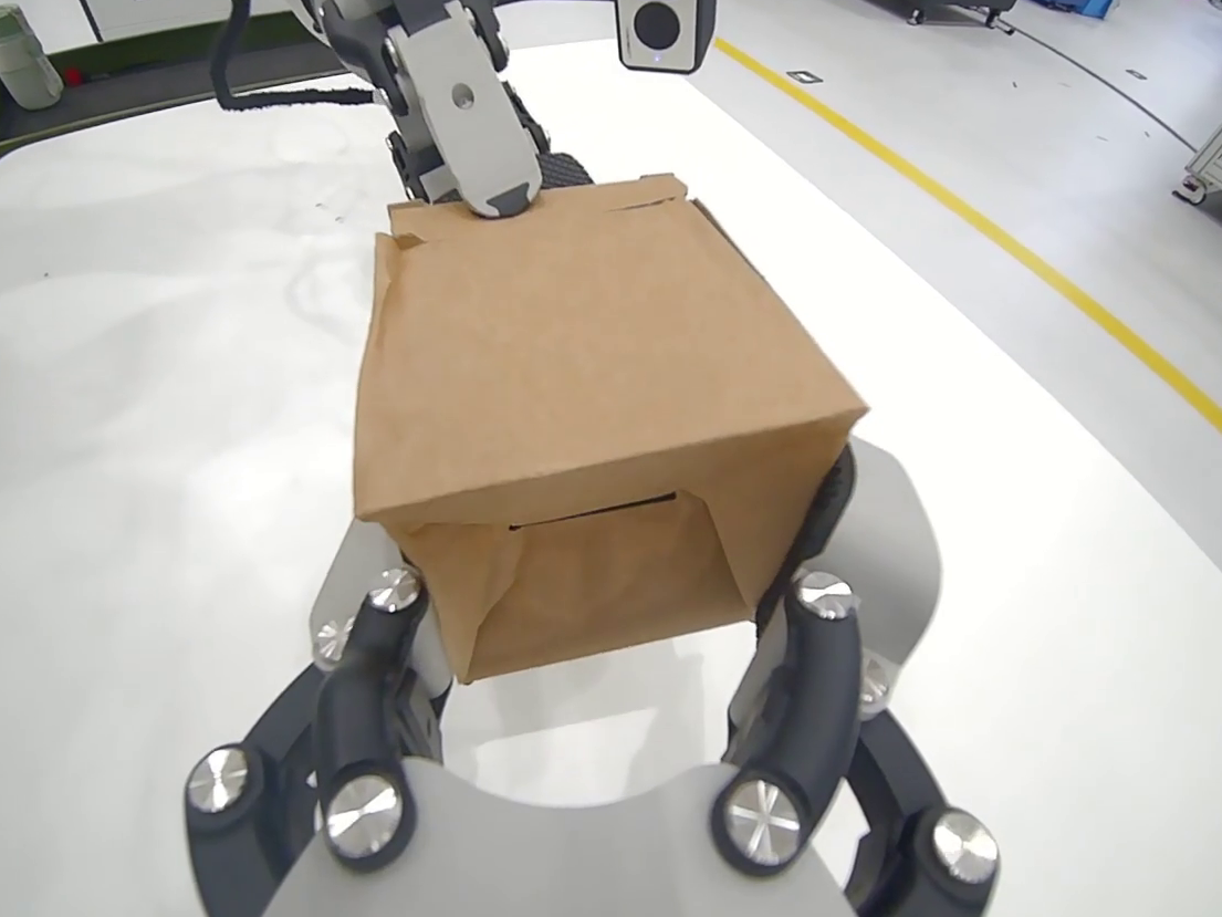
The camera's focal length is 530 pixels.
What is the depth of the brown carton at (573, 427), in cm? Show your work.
Actual span ≈ 7.9 cm
Edge pixels: (355, 452), (856, 396)
Span in the image = √((856 - 355)² + (452 - 396)²) = 504 px
Depth = focal length × actual span / span in the image = 530 × 7.9 / 504 = 8.3 cm
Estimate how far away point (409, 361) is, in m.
0.10
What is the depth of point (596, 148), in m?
0.41
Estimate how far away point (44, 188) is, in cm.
37.3
